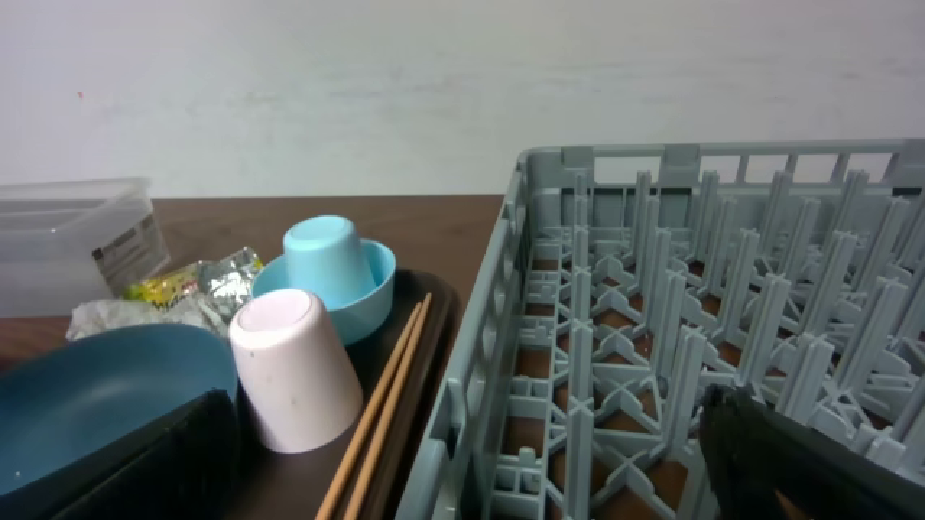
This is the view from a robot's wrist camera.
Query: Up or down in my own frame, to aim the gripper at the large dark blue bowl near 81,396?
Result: down
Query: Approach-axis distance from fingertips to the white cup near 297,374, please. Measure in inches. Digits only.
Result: 5.6
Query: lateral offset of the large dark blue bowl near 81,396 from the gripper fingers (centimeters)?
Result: left by 27.0
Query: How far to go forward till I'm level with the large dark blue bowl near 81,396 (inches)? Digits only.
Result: 7.4
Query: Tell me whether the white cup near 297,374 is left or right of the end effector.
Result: left
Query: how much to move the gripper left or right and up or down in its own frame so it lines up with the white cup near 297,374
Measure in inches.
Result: left by 3.7, down by 4.0
